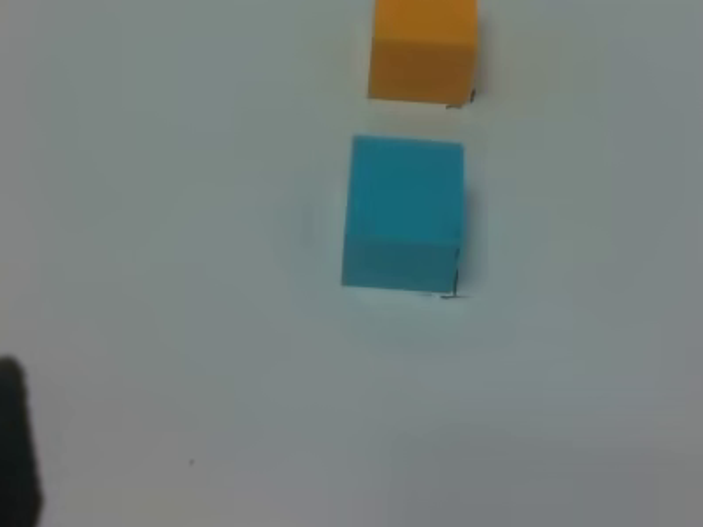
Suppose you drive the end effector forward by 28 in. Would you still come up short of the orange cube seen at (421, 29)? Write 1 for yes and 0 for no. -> 0
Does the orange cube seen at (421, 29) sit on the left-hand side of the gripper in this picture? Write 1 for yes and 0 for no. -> 0
